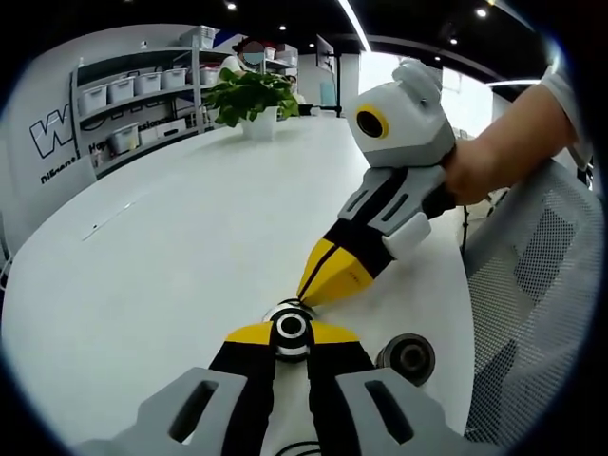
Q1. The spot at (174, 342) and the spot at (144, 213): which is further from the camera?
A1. The spot at (144, 213)

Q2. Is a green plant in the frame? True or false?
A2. True

